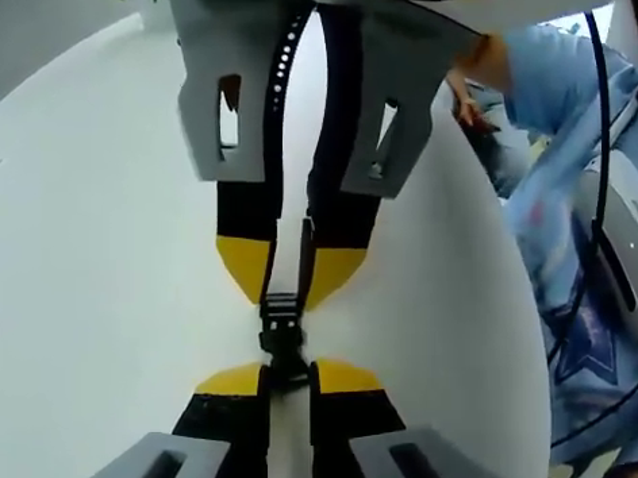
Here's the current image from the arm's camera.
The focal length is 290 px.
For my lab report, what is the width of the black buckle at (281,338)? Tell me briefly. 2.0 cm wide.
